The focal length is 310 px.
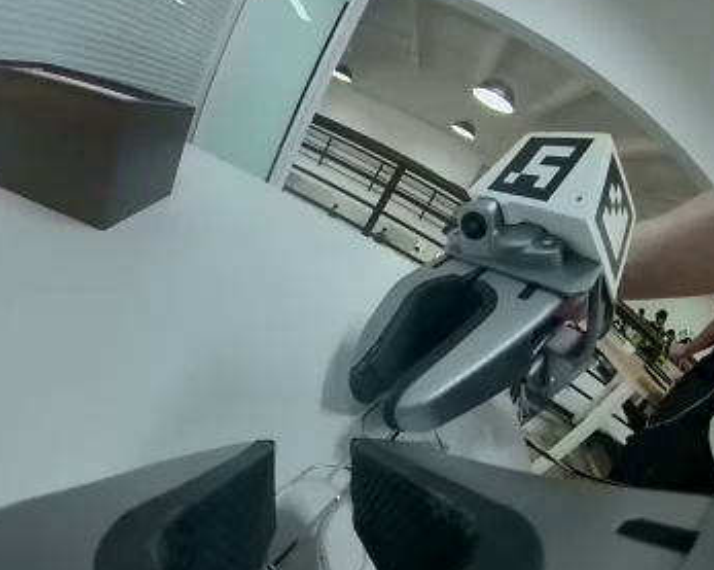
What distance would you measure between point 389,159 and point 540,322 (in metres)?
2.247

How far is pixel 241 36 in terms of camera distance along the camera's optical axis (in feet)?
3.235

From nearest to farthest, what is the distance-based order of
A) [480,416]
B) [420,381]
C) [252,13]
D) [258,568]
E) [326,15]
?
1. [258,568]
2. [420,381]
3. [480,416]
4. [252,13]
5. [326,15]

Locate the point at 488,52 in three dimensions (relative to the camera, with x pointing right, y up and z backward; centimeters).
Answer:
(174.5, 292.5, -335.4)

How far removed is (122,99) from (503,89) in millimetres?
4075

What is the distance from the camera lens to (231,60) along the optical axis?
102.4 centimetres

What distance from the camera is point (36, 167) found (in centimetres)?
15.2

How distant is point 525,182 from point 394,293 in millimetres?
106

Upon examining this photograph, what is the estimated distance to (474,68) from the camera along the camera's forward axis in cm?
374.8

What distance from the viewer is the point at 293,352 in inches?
7.61

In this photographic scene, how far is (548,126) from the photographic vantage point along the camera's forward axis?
162.39 inches

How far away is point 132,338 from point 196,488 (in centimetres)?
11.0

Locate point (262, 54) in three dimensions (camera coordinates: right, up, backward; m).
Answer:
(-0.407, 1.081, -1.212)

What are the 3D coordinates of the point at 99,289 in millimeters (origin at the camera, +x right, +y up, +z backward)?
(-149, -2, -144)

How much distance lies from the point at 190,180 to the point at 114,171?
0.203 meters

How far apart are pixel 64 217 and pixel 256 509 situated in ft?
0.804

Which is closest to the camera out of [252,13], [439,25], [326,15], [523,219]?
[523,219]

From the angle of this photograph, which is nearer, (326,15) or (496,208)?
(496,208)

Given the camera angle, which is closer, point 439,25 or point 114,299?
point 114,299

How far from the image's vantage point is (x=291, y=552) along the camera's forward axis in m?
0.094

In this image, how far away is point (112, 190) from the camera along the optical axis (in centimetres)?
17.7

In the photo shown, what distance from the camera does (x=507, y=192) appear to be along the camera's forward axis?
18.0 cm

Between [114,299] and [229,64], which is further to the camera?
[229,64]
